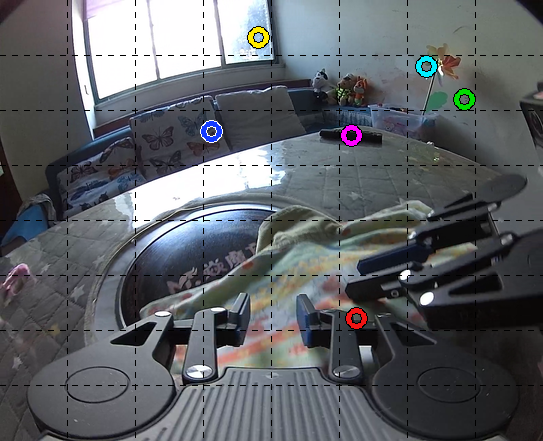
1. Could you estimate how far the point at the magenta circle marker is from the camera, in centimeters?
57.9 cm.
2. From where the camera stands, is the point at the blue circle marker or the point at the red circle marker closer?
The point at the red circle marker.
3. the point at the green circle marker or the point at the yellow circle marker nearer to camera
The point at the green circle marker.
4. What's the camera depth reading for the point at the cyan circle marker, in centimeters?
112.8 cm.
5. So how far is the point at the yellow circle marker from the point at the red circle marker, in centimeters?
315.1 cm.
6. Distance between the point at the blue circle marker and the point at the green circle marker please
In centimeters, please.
171.8 cm.
